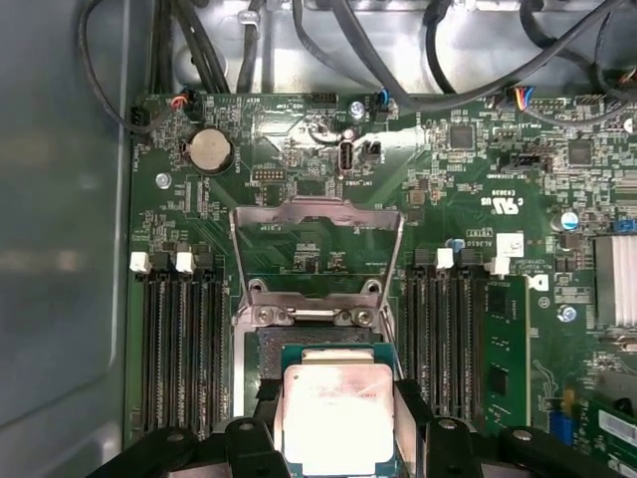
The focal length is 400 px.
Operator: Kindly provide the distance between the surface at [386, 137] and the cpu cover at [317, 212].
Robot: Roughly 0.050 m.
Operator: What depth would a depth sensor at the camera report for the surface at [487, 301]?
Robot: Roughly 0.177 m.
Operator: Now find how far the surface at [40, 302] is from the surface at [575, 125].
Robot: Roughly 0.233 m.
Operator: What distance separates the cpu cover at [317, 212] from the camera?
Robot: Roughly 0.191 m.
